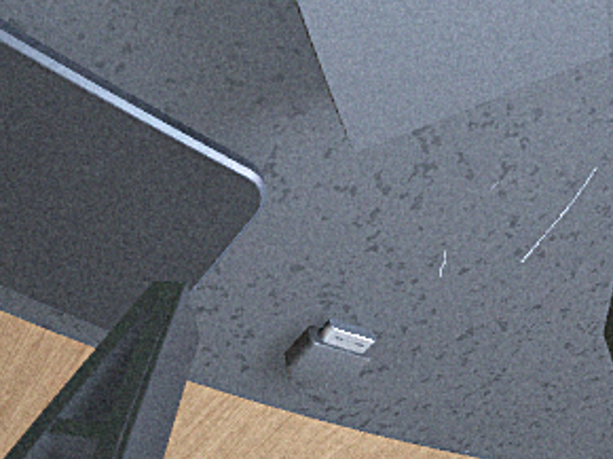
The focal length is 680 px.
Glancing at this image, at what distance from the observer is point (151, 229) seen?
190mm

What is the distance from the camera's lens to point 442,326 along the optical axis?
0.834 feet

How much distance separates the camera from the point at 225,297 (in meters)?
0.22

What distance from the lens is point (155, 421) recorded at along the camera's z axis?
83mm

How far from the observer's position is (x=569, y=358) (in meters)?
0.29

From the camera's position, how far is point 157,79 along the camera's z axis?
0.17 metres

